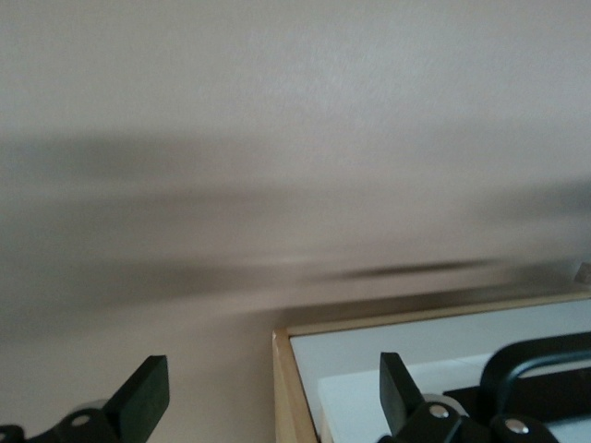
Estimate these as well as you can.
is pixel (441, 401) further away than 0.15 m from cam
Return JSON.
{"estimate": false}
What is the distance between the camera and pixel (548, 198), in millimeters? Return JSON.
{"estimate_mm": 334}
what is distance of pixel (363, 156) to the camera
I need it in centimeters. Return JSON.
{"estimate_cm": 28.2}
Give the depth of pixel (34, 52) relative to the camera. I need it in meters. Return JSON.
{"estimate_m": 0.218}
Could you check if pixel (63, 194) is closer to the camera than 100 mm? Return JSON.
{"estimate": false}
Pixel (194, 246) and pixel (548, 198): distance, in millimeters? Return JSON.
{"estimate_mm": 324}
